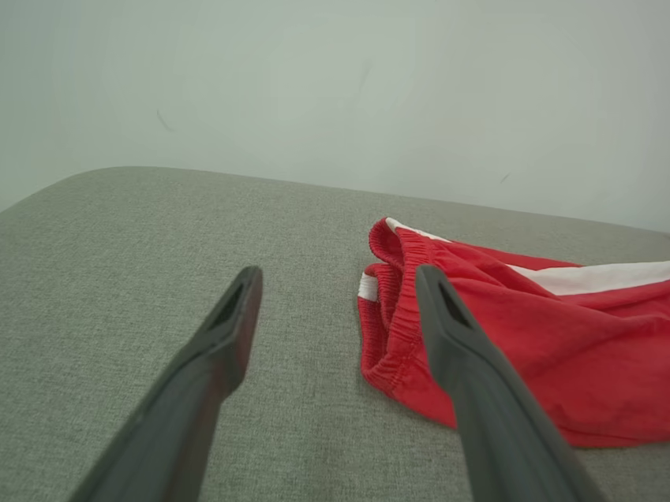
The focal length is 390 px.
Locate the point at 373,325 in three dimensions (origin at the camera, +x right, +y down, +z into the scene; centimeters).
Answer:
(2.2, 4.4, 22.8)

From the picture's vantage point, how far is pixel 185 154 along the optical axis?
0.585 metres

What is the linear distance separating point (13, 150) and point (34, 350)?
0.554 metres

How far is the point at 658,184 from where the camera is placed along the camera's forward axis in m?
0.605

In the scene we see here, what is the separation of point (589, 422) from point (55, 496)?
0.788 ft

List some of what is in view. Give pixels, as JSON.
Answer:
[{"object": "elastic waistband", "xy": [393, 313]}]

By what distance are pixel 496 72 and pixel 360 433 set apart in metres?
0.527

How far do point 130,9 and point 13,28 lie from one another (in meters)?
0.176

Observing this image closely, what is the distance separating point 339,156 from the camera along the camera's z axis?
586mm

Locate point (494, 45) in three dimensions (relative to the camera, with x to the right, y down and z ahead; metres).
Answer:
(0.217, -0.281, 0.513)

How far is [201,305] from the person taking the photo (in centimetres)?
24.0

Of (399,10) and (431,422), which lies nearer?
(431,422)

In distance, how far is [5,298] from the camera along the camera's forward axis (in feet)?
0.763

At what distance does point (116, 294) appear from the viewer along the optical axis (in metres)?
0.242

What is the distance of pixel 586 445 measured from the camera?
0.191 m

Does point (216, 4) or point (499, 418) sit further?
point (216, 4)

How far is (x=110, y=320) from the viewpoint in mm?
224

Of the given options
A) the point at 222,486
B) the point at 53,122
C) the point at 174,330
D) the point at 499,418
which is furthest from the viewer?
the point at 53,122
